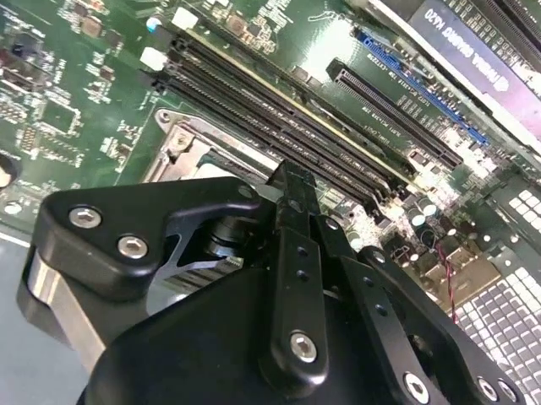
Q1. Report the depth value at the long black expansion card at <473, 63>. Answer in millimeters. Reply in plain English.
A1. Roughly 95 millimetres.

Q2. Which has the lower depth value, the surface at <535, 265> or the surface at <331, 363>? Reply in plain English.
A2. Going with the surface at <331, 363>.

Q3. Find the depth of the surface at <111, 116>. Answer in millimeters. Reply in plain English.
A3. The camera is 173 millimetres from the surface at <111, 116>.

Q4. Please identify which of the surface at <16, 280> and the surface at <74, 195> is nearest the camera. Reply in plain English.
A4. That would be the surface at <74, 195>.

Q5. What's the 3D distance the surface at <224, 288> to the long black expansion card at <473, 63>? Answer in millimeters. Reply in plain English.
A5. I get 93 millimetres.

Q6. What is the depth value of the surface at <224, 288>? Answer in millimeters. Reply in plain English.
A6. I'd say 79 millimetres.

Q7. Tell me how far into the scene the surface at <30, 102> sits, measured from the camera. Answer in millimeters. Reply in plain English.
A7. Around 167 millimetres.

